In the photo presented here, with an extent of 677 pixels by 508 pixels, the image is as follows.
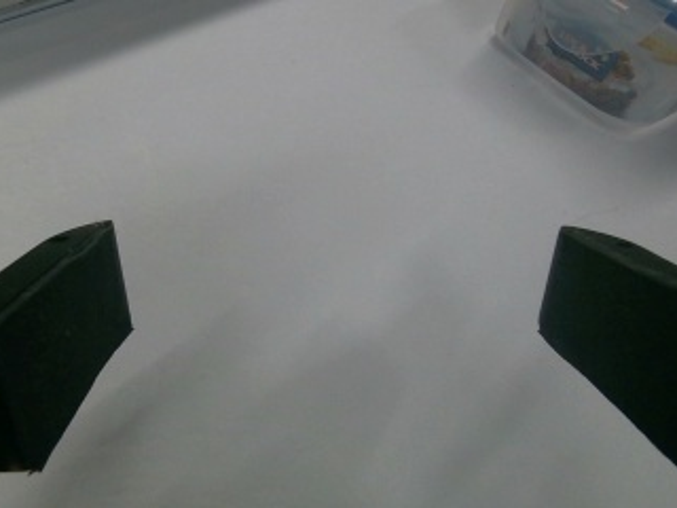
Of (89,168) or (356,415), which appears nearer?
(356,415)

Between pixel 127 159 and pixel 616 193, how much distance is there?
17.6 cm

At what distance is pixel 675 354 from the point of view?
2.76 inches

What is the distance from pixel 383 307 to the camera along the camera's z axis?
0.14 m

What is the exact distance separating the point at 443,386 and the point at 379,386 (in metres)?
0.02

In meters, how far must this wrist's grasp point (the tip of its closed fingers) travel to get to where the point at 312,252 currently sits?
0.03

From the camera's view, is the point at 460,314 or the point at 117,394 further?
the point at 460,314

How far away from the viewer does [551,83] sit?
8.24 inches

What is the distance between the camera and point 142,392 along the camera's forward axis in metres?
0.11

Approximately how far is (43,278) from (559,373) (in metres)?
0.13

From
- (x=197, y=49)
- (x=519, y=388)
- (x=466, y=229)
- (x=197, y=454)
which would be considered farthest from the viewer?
(x=197, y=49)

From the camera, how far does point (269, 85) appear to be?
0.18 meters

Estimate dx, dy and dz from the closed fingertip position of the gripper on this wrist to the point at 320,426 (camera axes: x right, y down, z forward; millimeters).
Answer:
(-6, 41, 2)

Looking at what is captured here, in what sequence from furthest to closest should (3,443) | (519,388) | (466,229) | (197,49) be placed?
1. (197,49)
2. (466,229)
3. (519,388)
4. (3,443)

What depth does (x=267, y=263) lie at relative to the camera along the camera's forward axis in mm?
137

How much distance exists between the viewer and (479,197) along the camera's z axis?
165 millimetres

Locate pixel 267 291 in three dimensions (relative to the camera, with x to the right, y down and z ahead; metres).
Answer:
(-0.021, 0.011, 0.132)

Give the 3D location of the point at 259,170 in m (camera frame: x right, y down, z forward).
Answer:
(-0.028, -0.029, 0.156)

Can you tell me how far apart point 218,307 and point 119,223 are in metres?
0.04

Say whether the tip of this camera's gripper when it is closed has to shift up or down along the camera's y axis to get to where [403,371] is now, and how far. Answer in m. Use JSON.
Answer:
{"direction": "down", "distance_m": 0.030}

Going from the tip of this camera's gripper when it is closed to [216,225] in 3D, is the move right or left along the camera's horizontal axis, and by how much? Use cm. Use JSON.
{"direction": "left", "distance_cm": 3.9}

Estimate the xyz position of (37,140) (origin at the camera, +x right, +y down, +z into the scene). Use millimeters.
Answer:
(-103, -39, 149)

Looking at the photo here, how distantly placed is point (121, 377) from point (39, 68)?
0.13 meters

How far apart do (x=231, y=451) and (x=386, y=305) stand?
58 millimetres

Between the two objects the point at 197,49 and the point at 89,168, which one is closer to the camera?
the point at 89,168

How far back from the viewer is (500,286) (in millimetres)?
145

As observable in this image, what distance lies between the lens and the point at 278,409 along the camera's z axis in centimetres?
11.4
